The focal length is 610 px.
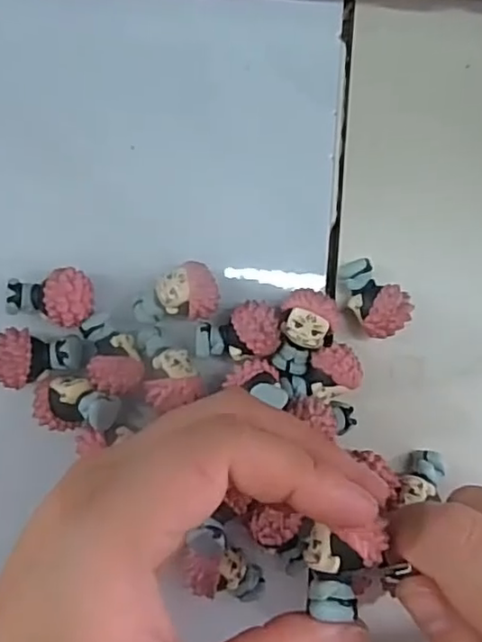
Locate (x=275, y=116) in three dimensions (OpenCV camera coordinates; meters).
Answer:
(0.013, -0.075, 0.225)

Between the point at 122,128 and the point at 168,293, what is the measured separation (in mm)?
66

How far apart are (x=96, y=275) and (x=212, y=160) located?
6.0 cm

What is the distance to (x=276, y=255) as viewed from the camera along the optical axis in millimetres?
226

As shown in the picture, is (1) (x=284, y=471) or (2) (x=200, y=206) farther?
(2) (x=200, y=206)

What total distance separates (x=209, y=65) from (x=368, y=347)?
0.385 ft

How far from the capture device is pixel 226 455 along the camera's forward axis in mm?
132

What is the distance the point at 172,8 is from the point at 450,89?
0.106m

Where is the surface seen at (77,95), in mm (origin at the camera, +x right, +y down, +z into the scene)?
(-59, -81, 219)

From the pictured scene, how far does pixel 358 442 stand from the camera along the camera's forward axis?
0.724 feet

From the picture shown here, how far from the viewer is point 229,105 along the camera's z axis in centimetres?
22.3

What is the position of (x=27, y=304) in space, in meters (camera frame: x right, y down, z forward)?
(-0.072, -0.006, 0.207)

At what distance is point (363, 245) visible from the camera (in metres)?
0.226

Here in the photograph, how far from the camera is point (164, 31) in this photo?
21.8 cm

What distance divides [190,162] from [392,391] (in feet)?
0.366

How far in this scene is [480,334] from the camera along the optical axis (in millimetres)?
231

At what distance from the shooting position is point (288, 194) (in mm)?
227

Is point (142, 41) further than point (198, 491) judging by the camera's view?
Yes

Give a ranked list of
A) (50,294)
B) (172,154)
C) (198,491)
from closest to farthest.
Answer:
(198,491) < (50,294) < (172,154)

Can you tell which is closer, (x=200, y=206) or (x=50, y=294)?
(x=50, y=294)

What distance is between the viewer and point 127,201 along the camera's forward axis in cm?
22.4

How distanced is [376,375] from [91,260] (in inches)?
4.39

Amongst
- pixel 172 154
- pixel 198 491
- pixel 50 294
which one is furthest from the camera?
pixel 172 154
